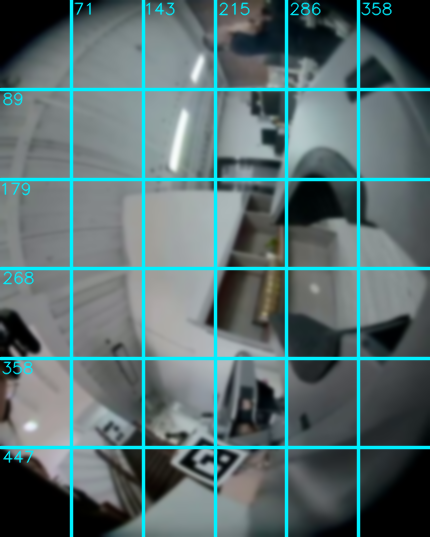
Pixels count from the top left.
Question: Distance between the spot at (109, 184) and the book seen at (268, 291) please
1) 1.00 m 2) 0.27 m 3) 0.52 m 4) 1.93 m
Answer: 4

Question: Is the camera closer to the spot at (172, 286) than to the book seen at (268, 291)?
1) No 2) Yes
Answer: 1

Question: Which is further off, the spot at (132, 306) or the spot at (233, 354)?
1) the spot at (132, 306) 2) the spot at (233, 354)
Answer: 1

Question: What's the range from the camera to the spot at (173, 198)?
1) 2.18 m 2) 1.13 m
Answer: 2

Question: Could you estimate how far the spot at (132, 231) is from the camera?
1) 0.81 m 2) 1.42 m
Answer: 2

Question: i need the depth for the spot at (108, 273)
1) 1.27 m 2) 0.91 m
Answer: 1

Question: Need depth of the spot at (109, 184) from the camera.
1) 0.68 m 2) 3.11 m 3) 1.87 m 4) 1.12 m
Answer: 4

